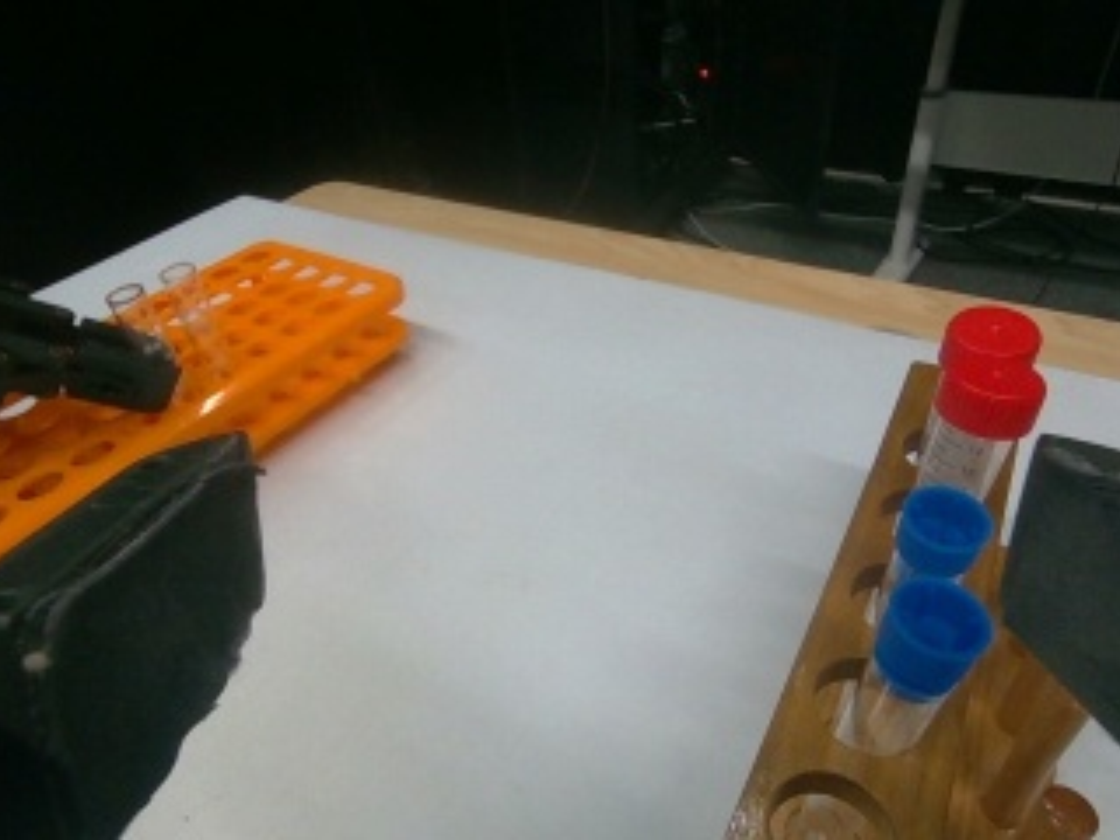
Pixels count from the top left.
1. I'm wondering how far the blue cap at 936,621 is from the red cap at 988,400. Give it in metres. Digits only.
0.058
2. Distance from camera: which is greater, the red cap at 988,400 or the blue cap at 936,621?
red cap
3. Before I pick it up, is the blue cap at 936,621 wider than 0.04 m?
No.
